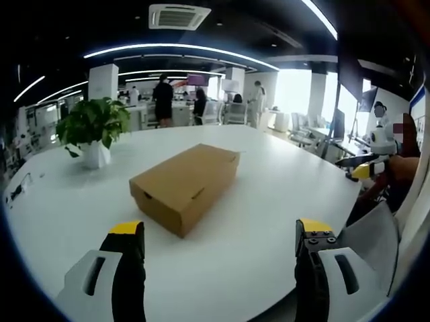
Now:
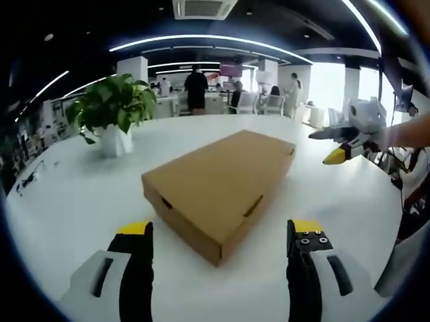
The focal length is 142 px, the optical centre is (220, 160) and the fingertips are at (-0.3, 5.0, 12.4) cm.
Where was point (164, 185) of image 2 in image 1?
[147, 185]
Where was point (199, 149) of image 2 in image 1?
[168, 160]
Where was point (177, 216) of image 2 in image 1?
[155, 202]
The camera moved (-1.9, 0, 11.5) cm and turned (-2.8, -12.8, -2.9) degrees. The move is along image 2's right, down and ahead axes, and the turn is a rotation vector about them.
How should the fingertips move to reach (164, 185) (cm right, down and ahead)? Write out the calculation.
In image 1: (147, 185)
Lens distortion: too large to triangulate
Depth ≈ 17.3 cm
Right of the camera ≈ -7.3 cm
Down from the camera ≈ 3.3 cm
Offset = (right, down, depth) - fingertips = (-7.3, 3.3, 17.3) - (-0.3, 5.0, 12.4) = (-7.0, -1.7, 4.9) cm
Between the fingers? no
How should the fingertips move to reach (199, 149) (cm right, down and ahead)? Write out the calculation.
In image 1: (168, 160)
Lens distortion: small
With the camera's turn undone = (168, 160) rotated by (2.8, 12.8, 2.9) degrees = (202, 151)
Shift in x = 202 - 199 = 3 px, too small to triangulate
Depth ≈ 26.7 cm
Right of the camera ≈ -4.0 cm
Down from the camera ≈ -1.9 cm
Offset = (right, down, depth) - fingertips = (-4.0, -1.9, 26.7) - (-0.3, 5.0, 12.4) = (-3.7, -6.9, 14.3) cm
Between the fingers? no
